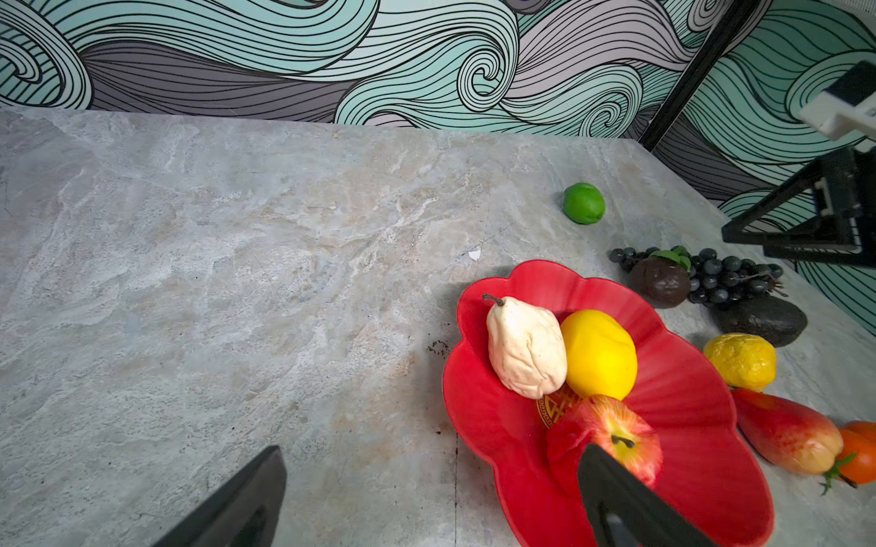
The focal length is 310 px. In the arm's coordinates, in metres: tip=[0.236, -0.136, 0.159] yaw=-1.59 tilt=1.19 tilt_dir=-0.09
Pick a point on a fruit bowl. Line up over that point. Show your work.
Fruit bowl: pixel (687, 426)
Going straight down, the gripper lands at: (386, 520)
Offset right in the picture ~ 0.252 m
Offset up in the picture ~ 0.061 m
Picture right, in the arm's axes = (cos(yaw), sin(yaw)) = (cos(-1.59), sin(-1.59)) = (-0.019, -1.000)
Picture up, in the arm's axes = (-sin(yaw), cos(yaw)) = (1.000, -0.019)
Move = offset right * picture right + offset up * picture up = 0.252 * (-0.019, -1.000) + 0.061 * (1.000, -0.019) = (0.056, -0.253) m
Goal = tip + move = (0.236, -0.136) + (0.056, -0.253) = (0.292, -0.389) m
Distance to move = sqrt(0.056**2 + (-0.253)**2) = 0.259 m
Lined up to begin with (within 0.02 m)? 0.259 >= 0.02, so no
